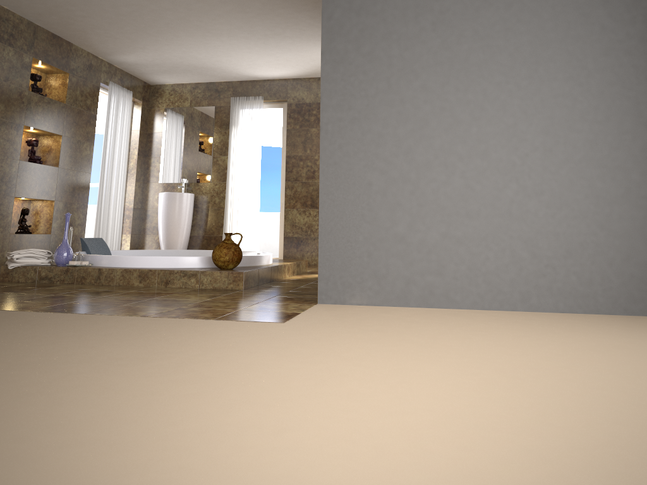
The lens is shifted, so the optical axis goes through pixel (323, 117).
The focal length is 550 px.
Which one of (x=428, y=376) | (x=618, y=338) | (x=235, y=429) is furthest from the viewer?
(x=618, y=338)

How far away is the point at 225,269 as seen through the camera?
4.09 meters

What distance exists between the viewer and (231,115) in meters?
7.59

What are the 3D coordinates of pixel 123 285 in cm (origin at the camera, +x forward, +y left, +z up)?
(404, 148, -125)

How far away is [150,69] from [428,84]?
4.92m

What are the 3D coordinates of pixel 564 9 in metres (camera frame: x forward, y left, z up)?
(3.21, -1.42, 0.63)

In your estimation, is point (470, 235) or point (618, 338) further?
point (470, 235)

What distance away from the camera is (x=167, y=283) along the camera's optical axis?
3978mm

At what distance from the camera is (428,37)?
11.0 feet

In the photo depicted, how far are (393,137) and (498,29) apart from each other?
0.90 m

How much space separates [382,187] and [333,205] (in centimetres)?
31

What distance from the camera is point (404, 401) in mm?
1311

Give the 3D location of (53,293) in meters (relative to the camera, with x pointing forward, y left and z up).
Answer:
(3.46, 1.71, -1.12)

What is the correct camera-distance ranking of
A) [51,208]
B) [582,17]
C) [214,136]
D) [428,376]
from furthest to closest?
[214,136], [51,208], [582,17], [428,376]

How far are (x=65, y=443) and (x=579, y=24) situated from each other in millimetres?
3135

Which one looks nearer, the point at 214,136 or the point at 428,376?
the point at 428,376

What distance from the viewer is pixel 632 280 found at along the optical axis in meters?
2.85

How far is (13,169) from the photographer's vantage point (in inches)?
210

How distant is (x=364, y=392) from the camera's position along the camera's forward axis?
1.39 m

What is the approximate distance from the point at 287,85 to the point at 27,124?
3.26 meters

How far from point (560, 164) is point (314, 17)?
304 cm

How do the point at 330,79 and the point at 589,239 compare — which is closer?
the point at 589,239

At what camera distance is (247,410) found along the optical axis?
1.24 m
